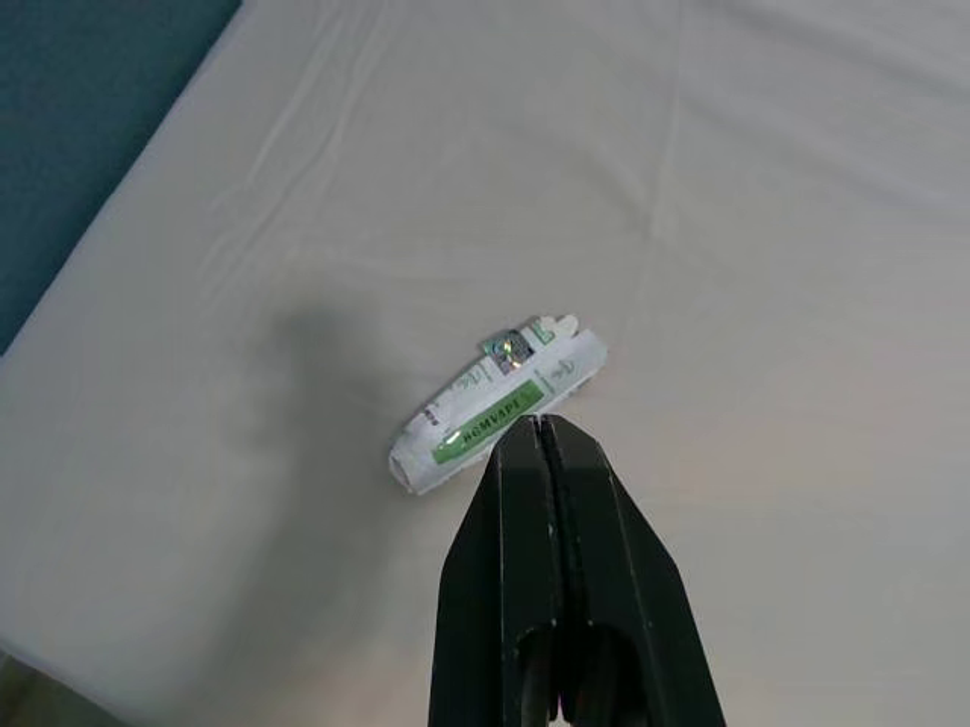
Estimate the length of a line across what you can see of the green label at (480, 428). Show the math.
True size ≈ 6.5 cm
Endpoints: (435, 461), (537, 388)
Size in the image = sqrt((537 - 435)^2 + (461 - 388)^2) = 125 px
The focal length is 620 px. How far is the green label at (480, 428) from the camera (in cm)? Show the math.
Depth = focal length * true size / size in the image = 620 * 6.5 / 125 = 32.2 cm
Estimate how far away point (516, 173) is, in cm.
39.9
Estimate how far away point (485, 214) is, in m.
0.387
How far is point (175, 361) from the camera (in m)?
0.367
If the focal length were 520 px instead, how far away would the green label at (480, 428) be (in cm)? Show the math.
Depth = focal length * true size / size in the image = 520 * 6.5 / 125 = 27.0 cm
